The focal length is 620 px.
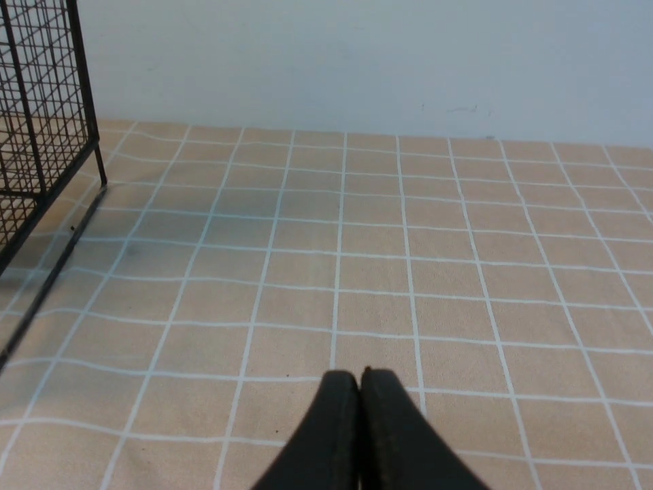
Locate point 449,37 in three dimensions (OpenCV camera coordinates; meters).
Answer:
(0.104, -0.175, 0.524)

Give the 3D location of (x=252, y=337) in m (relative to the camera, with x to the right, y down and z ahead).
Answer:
(-0.043, 0.055, 0.362)

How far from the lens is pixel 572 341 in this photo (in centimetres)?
35.6

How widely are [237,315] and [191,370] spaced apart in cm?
4.9

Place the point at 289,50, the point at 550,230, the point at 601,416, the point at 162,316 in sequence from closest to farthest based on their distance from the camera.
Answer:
the point at 601,416 → the point at 162,316 → the point at 550,230 → the point at 289,50

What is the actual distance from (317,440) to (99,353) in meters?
0.30

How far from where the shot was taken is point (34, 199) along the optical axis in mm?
420

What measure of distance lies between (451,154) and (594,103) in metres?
0.13

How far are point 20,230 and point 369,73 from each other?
0.32 metres

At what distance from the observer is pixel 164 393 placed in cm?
32.9

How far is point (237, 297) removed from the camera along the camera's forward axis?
39.3 cm

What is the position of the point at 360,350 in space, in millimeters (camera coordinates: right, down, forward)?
(20, 61, 353)

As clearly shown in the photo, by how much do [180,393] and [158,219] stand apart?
0.18 metres

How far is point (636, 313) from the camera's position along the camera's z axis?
1.233 feet

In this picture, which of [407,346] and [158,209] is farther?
[158,209]

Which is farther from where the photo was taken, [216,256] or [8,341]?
[216,256]

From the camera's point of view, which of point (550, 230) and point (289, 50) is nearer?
point (550, 230)

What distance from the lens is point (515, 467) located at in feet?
0.95

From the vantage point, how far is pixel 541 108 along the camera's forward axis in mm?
551

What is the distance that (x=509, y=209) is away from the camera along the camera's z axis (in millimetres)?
474

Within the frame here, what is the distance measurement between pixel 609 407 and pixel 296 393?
0.534ft

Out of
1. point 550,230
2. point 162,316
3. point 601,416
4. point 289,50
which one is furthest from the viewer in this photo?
point 289,50

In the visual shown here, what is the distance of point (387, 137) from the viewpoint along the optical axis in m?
0.58
